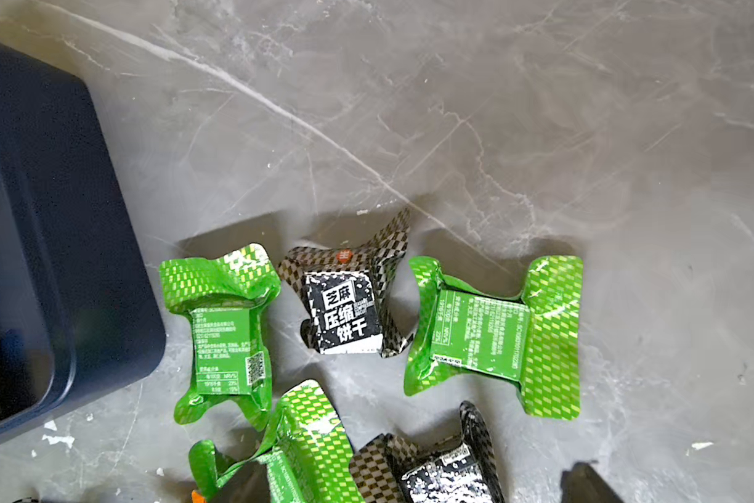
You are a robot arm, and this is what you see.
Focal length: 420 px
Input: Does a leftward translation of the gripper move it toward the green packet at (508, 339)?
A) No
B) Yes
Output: A)
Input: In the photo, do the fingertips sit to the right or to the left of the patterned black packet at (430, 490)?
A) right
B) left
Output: B)
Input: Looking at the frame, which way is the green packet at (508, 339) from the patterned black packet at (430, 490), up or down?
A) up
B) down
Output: A)
